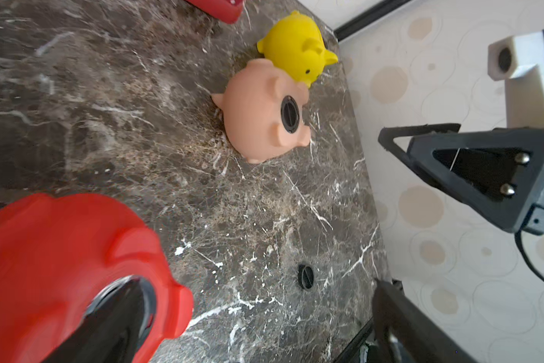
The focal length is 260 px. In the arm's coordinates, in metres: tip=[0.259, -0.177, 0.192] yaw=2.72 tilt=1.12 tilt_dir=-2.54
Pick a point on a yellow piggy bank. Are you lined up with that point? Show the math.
Yellow piggy bank: at (296, 48)
Spot straight below the gripper: (93, 282)
Error right in the picture ~ 0.197 m
Error up in the picture ~ 0.312 m
Picture right, in the arm's axes = (cos(yaw), sin(yaw)) = (cos(2.72), sin(2.72)) = (-0.912, 0.409)
Picture up, in the arm's axes = (-sin(yaw), cos(yaw)) = (-0.409, -0.912)
Move = error right * picture right + error up * picture up = 0.197 * (-0.912, 0.409) + 0.312 * (-0.409, -0.912) = (-0.307, -0.204) m
New position = tip + move = (0.259, -0.177) + (-0.307, -0.204) = (-0.048, -0.381) m
Length of the move = sqrt((-0.307)**2 + (-0.204)**2) = 0.369 m
Lined up (within 0.02 m)? 0.369 >= 0.02, so no
